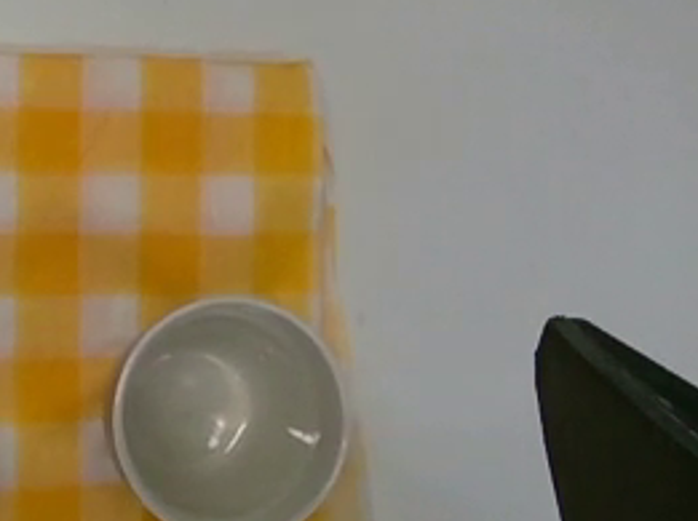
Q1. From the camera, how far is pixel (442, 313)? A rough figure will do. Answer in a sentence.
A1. Along the camera's viewing axis, pixel (442, 313) is 489 millimetres out.

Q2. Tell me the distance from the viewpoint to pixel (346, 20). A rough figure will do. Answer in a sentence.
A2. In this image, the depth of pixel (346, 20) is roughly 493 millimetres.

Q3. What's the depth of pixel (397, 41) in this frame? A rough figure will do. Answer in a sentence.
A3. In camera coordinates, pixel (397, 41) has a depth of 501 millimetres.

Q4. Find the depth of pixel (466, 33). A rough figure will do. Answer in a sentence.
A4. The range from the camera to pixel (466, 33) is 513 millimetres.

